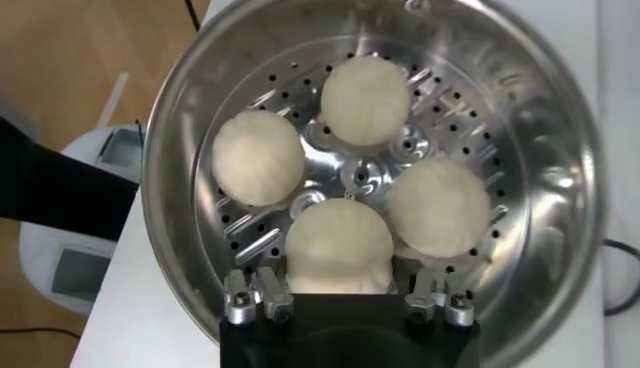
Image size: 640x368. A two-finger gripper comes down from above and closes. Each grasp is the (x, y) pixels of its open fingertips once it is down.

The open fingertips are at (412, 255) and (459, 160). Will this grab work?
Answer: Yes

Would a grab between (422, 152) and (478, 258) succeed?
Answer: Yes

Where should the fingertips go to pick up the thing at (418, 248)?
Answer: [[397, 163], [478, 257]]

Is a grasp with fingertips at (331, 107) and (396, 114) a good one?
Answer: No

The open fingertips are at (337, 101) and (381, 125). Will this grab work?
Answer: No

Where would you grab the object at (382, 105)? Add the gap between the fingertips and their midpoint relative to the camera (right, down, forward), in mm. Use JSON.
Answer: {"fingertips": [[312, 101], [417, 113]], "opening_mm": 90, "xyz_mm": [35, -67, 280]}

